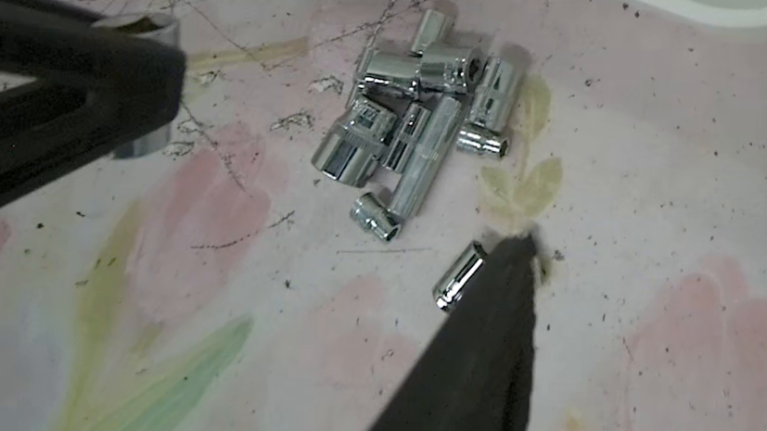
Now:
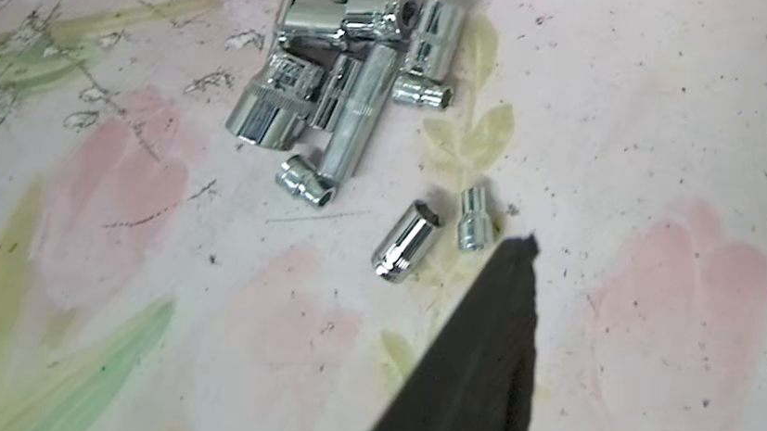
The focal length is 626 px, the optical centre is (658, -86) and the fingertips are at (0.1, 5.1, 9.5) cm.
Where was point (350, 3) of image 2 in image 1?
[424, 57]
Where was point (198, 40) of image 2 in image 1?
[285, 82]
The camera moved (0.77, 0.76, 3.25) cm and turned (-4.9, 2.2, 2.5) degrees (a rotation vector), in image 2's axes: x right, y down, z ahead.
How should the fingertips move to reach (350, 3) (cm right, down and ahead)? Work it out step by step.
In image 1: (424, 57)
Lens distortion: small
With the camera's turn undone = (424, 57) rotated by (4.9, -2.2, -2.5) degrees = (406, 14)
Shift in x = 406 - 350 = 56 px
Pixels from centre = 406 - 658 = -252 px
Depth = (focal length * move right - pixels from centre * move ahead) / shift = (626 * 0.77 - (-252) * 3.25) / 56 = (482.02 - (-819)) / 56 = 1301.02 / 56 = 23.2 cm
Right of the camera ~ -11.5 cm
Down from the camera ~ 3.1 cm
Offset = (right, down, depth) - fingertips = (-11.5, 3.1, 23.2) - (0.1, 5.1, 9.5) = (-11.6, -2.0, 13.7) cm
If I closed now, would that point be between the fingertips? no
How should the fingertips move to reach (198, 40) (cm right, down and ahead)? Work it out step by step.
In image 1: (285, 82)
Lens distortion: small
With the camera's turn undone = (285, 82) rotated by (4.9, -2.2, -2.5) degrees = (266, 46)
Shift in x = 266 - 198 = 68 px
Pixels from centre = 266 - 658 = -392 px
Depth = (focal length * move right - pixels from centre * move ahead) / shift = (626 * 0.77 - (-392) * 3.25) / 68 = (482.02 - (-1274)) / 68 = 1756.02 / 68 = 25.8 cm
Right of the camera ~ -19.0 cm
Down from the camera ~ 4.8 cm
Offset = (right, down, depth) - fingertips = (-19.0, 4.8, 25.8) - (0.1, 5.1, 9.5) = (-19.1, -0.3, 16.3) cm
If I closed now, would that point be between the fingertips? no
